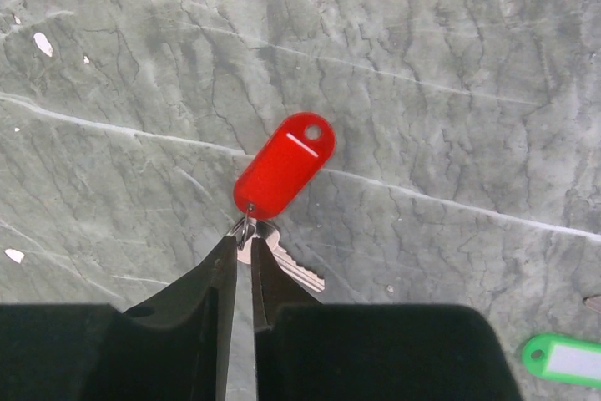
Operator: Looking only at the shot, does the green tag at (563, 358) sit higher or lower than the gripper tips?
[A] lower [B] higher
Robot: A
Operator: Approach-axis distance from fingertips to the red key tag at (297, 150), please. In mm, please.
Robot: 17 millimetres.
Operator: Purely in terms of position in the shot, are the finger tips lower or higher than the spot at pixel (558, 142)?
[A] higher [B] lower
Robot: B
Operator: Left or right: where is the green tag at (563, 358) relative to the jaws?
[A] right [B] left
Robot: A
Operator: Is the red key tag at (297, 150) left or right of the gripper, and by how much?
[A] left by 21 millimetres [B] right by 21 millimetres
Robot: B
